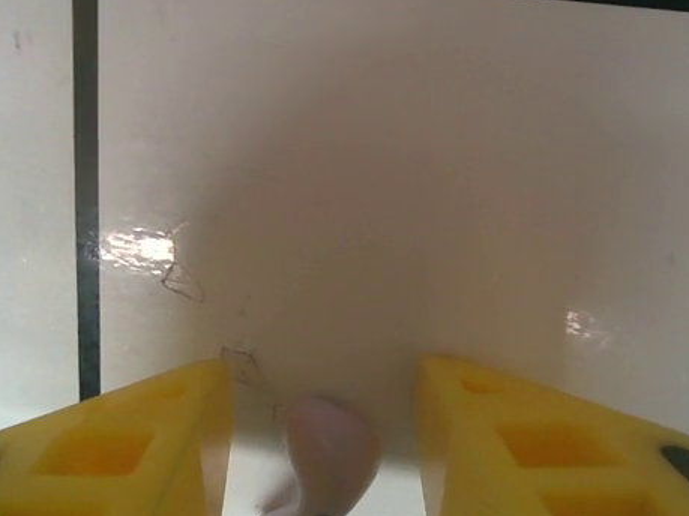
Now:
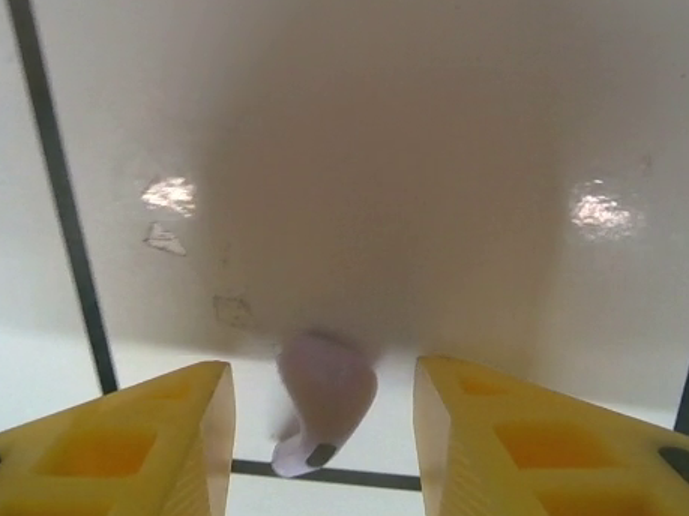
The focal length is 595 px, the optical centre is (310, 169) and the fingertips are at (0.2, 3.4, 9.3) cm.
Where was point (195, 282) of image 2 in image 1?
[207, 330]
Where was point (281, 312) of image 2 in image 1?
[290, 373]
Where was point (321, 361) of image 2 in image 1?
[326, 423]
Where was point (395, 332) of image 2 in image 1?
[405, 406]
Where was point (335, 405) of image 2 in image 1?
[337, 471]
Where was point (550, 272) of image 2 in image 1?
[562, 360]
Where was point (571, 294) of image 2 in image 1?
[580, 385]
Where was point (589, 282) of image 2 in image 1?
[599, 374]
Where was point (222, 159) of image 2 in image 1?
[256, 206]
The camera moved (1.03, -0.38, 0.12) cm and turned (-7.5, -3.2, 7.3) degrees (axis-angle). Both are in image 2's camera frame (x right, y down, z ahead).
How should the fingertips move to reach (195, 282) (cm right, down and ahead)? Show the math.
In image 1: (207, 330)
Lens distortion: small
Without the rotation = (207, 330) rotated by (7.5, 3.2, -7.3) degrees = (259, 257)
Parallax in x = 259 - 195 = 64 px
Pixels from centre = 259 - 310 = -51 px
Depth = (focal length * move right - pixels from centre * move ahead) / parallax = (595 * 1.03 - (-51) * 0.12) / 64 = (612.85 - (-6.12)) / 64 = 618.97 / 64 = 9.7 cm
Right of the camera = (x - centre x) * depth / focal length = (195 - 310) * 9.7 / 595 = -1.9 cm
Down from the camera = (y - centre y) * depth / focal length = (282 - 169) * 9.7 / 595 = 1.8 cm
From the fingertips = (right, down, depth) - fingertips = (-1.9, 1.8, 9.7) - (0.2, 3.4, 9.3) = (-2.1, -1.6, 0.4) cm
Would the fingertips close on that exact spot? maybe
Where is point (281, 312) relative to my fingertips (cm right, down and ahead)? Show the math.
In image 1: (290, 373)
Lens distortion: small
Without the rotation = (290, 373) rotated by (7.5, 3.2, -7.3) degrees = (344, 288)
Parallax in x = 344 - 281 = 63 px
Pixels from centre = 344 - 310 = 34 px
Depth = (focal length * move right - pixels from centre * move ahead) / parallax = (595 * 1.03 - 34 * 0.12) / 63 = (612.85 - 4.08) / 63 = 608.77 / 63 = 9.7 cm
Right of the camera = (x - centre x) * depth / focal length = (281 - 310) * 9.7 / 595 = -0.5 cm
Down from the camera = (y - centre y) * depth / focal length = (312 - 169) * 9.7 / 595 = 2.3 cm
From the fingertips = (right, down, depth) - fingertips = (-0.5, 2.3, 9.7) - (0.2, 3.4, 9.3) = (-0.7, -1.1, 0.4) cm
Would the fingertips close on that exact spot? maybe
